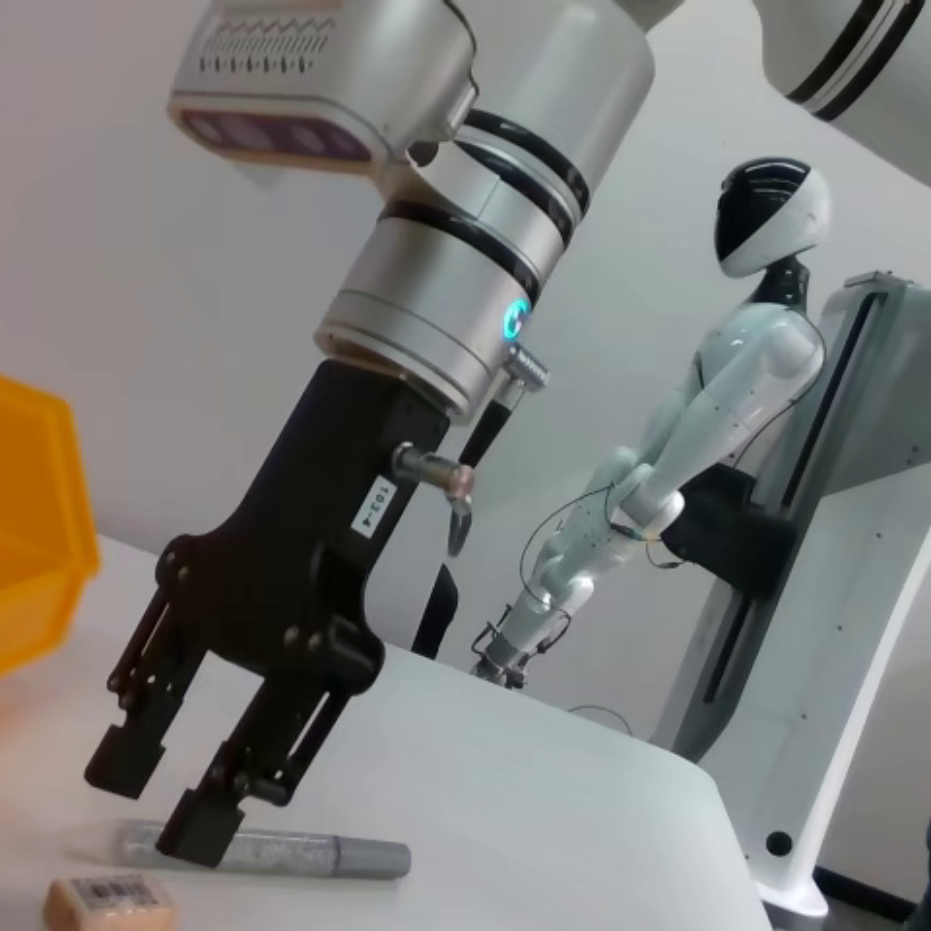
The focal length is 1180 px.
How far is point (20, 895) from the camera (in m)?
0.353
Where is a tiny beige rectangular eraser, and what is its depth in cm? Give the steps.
Location: (103, 898)
Opposite edges: (45, 901), (169, 901)
Apparent size = 169 - 45 = 124 px
Real size: about 3.6 cm
Distance from the camera = focal length * real size / apparent size = 1180 * 3.6 / 124 = 34.3 cm
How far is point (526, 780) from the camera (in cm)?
60.0
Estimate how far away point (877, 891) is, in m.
2.774
